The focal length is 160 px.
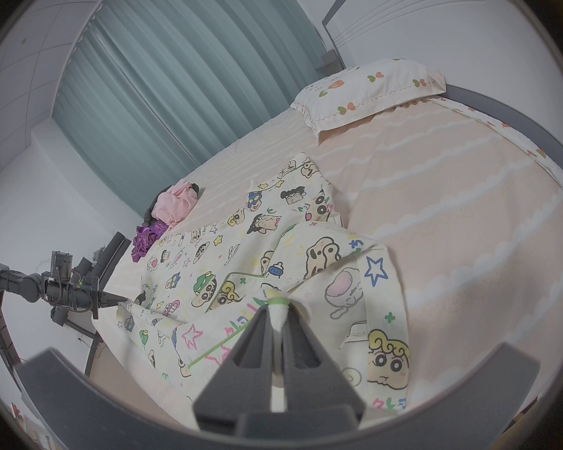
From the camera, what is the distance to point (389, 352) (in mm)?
89

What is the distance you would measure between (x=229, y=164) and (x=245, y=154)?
0.310 feet

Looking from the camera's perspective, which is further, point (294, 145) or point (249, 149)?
point (249, 149)

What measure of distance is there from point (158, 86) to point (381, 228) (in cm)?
200.4

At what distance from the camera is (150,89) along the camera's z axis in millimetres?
985

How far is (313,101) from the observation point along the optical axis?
38.8 centimetres

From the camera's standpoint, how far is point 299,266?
0.167 metres

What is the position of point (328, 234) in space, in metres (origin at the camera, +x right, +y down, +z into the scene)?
(0.047, 0.010, 0.160)

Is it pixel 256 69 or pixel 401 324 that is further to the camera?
pixel 256 69

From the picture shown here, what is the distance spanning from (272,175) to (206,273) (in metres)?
0.260

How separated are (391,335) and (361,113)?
17.03 inches

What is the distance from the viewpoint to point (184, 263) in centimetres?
32.9

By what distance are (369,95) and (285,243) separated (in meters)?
0.415

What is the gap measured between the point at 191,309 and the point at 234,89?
5.279 feet

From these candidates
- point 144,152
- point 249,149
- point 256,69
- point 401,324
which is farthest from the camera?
point 144,152

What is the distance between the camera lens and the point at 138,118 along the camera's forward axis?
45.61 inches

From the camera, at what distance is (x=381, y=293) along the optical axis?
11.9cm

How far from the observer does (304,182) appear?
0.286 m

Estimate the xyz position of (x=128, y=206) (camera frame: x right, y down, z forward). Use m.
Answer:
(-2.457, -0.280, 1.975)

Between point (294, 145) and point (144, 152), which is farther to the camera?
point (144, 152)

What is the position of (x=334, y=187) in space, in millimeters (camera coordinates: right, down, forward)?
(84, -58, 244)

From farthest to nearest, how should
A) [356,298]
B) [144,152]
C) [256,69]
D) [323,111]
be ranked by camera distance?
[144,152] > [256,69] > [323,111] > [356,298]

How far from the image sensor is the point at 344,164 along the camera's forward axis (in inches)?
10.60
